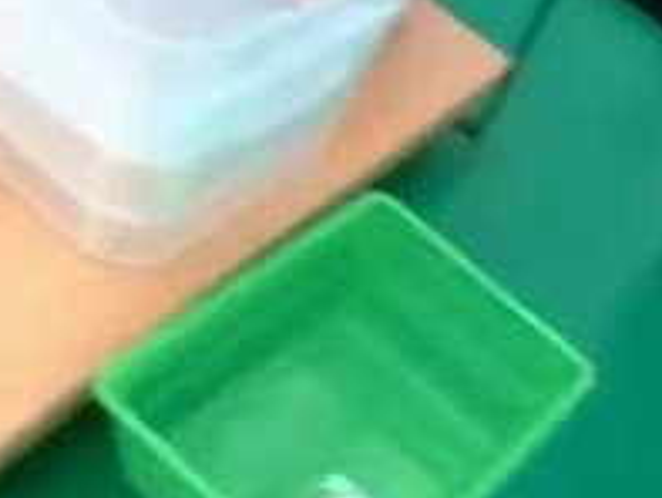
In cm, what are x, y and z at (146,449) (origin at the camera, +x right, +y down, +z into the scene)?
(-5.6, 6.2, 33.3)

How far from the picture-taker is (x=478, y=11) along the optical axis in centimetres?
64.7

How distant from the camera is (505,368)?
16.57 inches

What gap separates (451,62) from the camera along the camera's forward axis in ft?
1.71

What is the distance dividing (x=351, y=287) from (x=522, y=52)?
0.809 ft

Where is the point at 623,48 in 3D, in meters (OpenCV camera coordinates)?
(0.178, -0.120, 0.668)

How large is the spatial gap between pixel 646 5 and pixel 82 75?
0.47m

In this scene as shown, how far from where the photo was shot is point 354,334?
0.45 metres

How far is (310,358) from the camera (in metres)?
0.44

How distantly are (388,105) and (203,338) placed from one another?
6.22 inches

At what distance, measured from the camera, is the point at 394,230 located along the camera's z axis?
0.43 meters

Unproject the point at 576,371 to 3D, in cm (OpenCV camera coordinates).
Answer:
(9.2, 4.6, 40.2)

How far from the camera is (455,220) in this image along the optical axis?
0.52 meters

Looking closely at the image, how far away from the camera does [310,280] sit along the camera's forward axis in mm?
419

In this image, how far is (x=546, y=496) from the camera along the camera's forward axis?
1.403 feet
